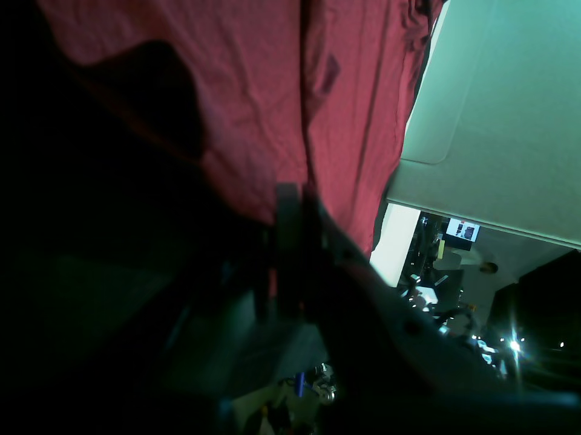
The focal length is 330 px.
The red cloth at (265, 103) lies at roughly 24.6 cm from the camera.
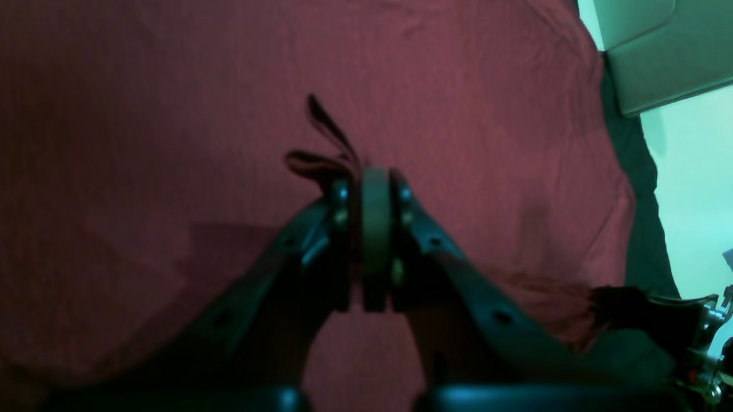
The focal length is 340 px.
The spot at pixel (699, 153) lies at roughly 67.8 cm from the camera.
